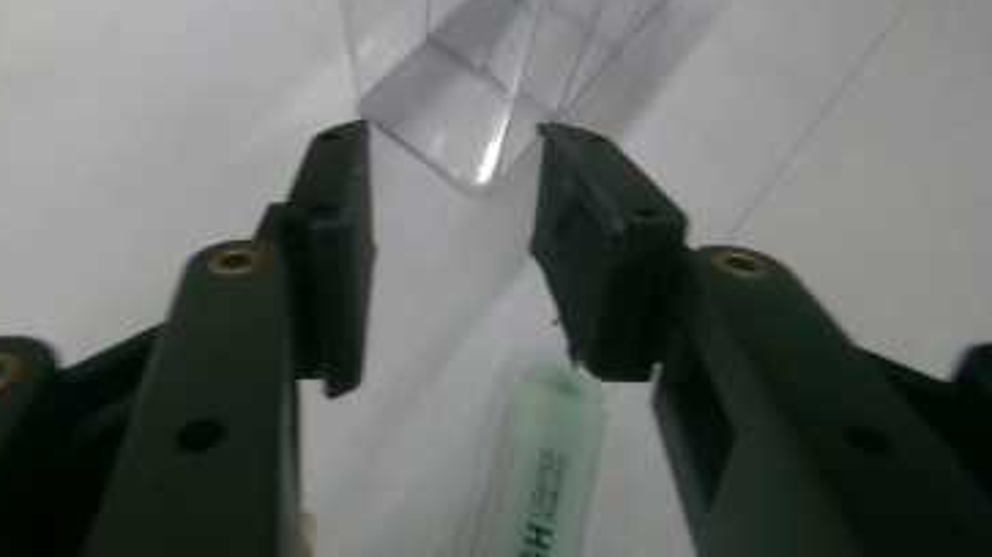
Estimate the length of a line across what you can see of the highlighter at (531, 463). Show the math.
Real span ≈ 2.5 cm
Edges: (496, 457), (593, 475)
Span in the image = √((593 − 496)² + (475 − 457)²) = 99 px
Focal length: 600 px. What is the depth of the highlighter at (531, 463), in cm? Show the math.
Distance from the camera = focal length × real span ÷ span in the image = 600 × 2.5 ÷ 99 = 15.2 cm
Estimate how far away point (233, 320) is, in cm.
6.8
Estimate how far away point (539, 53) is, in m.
0.142
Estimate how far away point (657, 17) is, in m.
0.228
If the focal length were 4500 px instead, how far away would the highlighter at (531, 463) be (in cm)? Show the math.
Distance from the camera = focal length × real span ÷ span in the image = 4500 × 2.5 ÷ 99 = 113.6 cm
